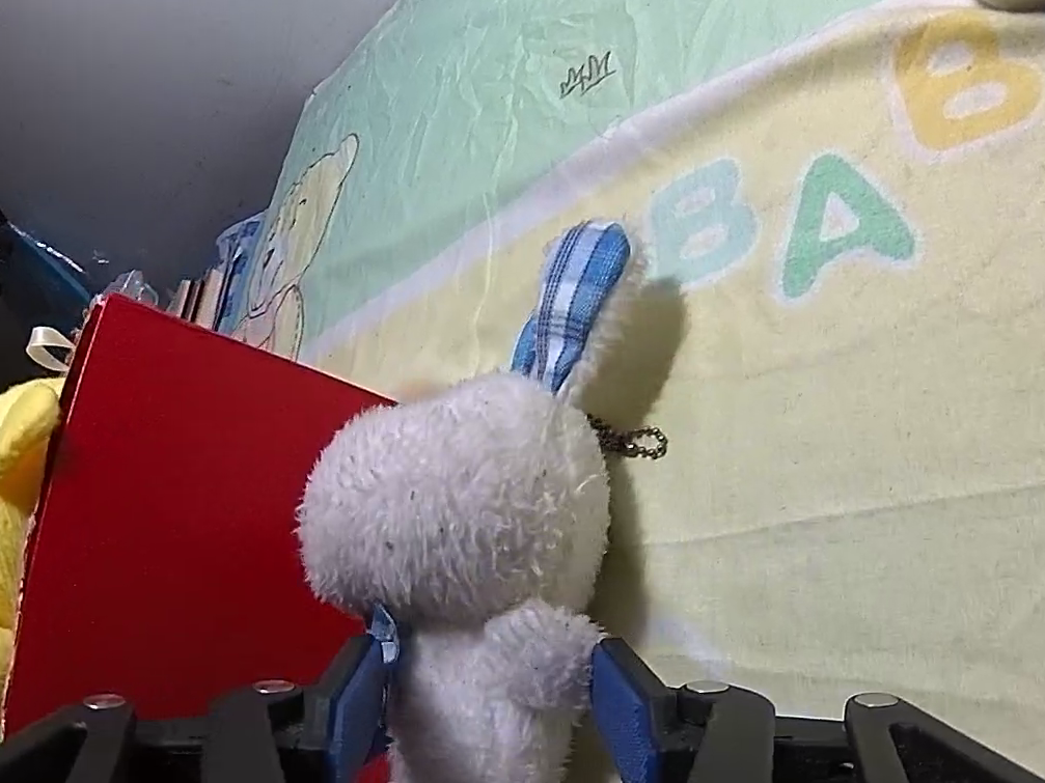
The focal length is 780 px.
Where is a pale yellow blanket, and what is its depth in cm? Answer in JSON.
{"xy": [954, 454], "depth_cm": 12.7}
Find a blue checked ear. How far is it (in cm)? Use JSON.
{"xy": [577, 288], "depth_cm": 16.8}
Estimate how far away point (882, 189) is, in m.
0.153
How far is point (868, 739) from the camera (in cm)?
7.6
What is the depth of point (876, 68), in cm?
15.9
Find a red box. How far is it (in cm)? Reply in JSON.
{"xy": [175, 516], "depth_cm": 21.1}
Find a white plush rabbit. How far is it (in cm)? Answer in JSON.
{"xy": [462, 578], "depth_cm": 13.4}
